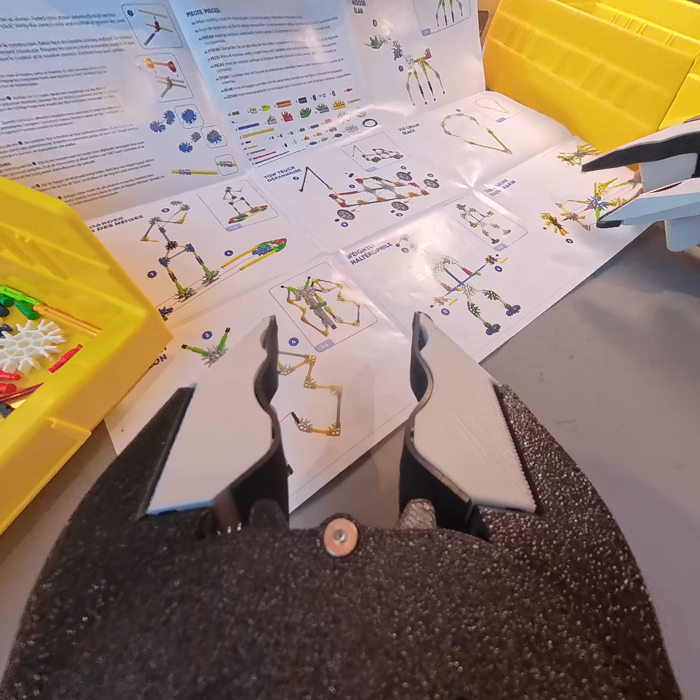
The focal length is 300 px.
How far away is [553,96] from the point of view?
0.38 metres

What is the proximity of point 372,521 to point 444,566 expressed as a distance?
12.2 cm

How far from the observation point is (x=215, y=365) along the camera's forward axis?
101 mm

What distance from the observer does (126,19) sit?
0.24m

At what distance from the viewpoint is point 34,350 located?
0.606ft

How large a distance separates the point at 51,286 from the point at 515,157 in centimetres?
45.1

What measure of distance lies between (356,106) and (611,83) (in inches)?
11.04

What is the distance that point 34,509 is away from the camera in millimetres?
149

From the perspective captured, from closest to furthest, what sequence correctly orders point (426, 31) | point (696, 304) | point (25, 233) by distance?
point (25, 233) < point (696, 304) < point (426, 31)

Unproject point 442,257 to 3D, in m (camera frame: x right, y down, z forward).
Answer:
(0.083, -0.082, 0.264)

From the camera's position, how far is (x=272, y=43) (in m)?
0.30

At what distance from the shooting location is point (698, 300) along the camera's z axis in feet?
0.84

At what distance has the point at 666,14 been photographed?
0.40 m

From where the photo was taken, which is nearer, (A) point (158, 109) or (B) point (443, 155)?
(A) point (158, 109)

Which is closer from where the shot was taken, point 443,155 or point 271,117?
point 271,117

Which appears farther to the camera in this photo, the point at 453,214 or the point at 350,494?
the point at 453,214

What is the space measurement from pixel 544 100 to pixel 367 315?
426 mm

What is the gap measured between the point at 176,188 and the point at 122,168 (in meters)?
0.04

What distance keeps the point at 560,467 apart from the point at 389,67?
48.2cm

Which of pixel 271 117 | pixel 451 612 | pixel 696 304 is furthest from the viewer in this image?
pixel 271 117

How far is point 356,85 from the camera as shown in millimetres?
355

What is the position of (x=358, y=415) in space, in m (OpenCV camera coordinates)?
(0.005, 0.041, 0.185)

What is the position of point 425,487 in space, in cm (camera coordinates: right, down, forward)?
(1.8, 3.3, 7.2)
